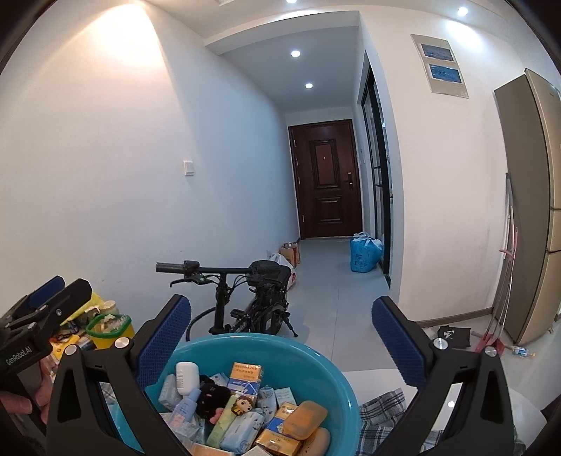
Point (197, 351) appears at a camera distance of 33.7 centimeters.
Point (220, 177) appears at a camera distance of 155.7 centimeters.
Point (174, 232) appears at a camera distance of 108.8 centimeters.
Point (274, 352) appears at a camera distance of 33.3 centimeters.
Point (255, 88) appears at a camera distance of 224.8 centimeters.
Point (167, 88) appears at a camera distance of 93.3 centimeters.
